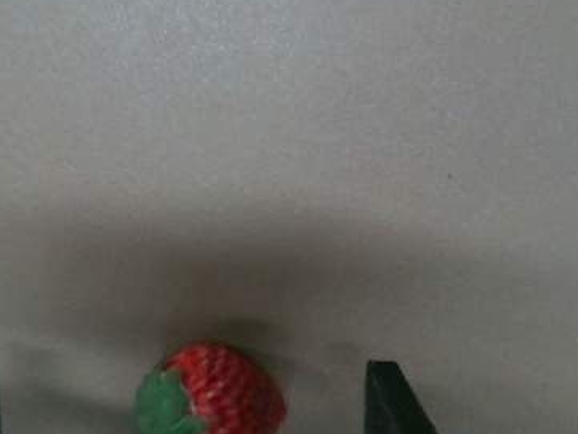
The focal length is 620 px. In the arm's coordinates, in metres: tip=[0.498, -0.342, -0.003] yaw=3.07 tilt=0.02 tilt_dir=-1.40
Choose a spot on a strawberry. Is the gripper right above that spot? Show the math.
Strawberry: pixel (210, 409)
Spot straight below the gripper: (183, 374)
Error right in the picture: about 0.007 m
Error up in the picture: about -0.002 m
Picture right, in the arm's axes = (cos(yaw), sin(yaw)) = (cos(3.07), sin(3.07)) = (-0.997, 0.072)
Picture up, in the arm's axes = (-sin(yaw), cos(yaw)) = (-0.072, -0.997)
Move = error right * picture right + error up * picture up = 0.007 * (-0.997, 0.072) + (-0.002) * (-0.072, -0.997) = (-0.007, 0.002) m
New position = tip + move = (0.498, -0.342) + (-0.007, 0.002) = (0.491, -0.340) m
Length of the move = sqrt((-0.007)^2 + 0.002^2) = 0.007 m
Lined up (within 0.02 m)? 0.007 < 0.02, so yes
